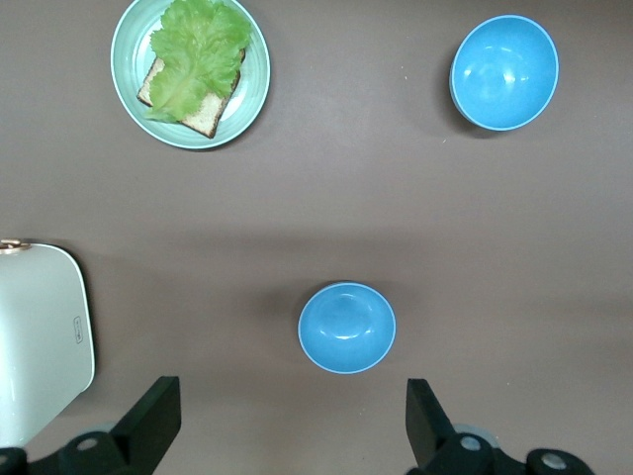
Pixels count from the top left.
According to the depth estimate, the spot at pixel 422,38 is 20 inches from the camera.
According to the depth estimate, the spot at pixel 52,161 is 20 inches from the camera.
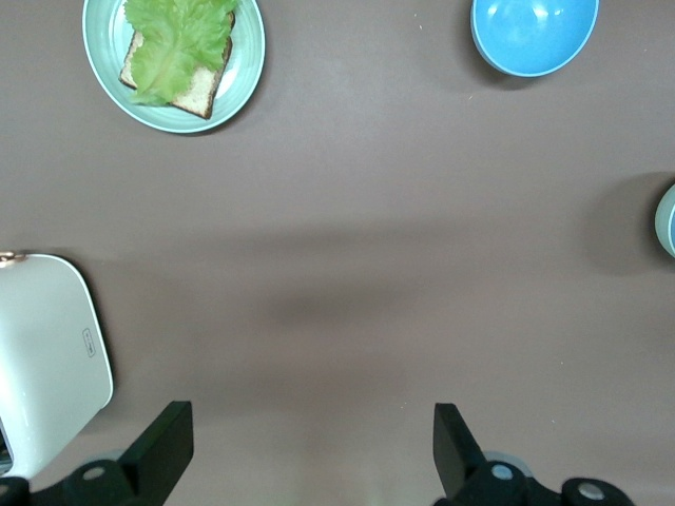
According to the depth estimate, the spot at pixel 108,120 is 19 inches from the camera.
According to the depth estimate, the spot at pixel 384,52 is 19 inches from the camera.
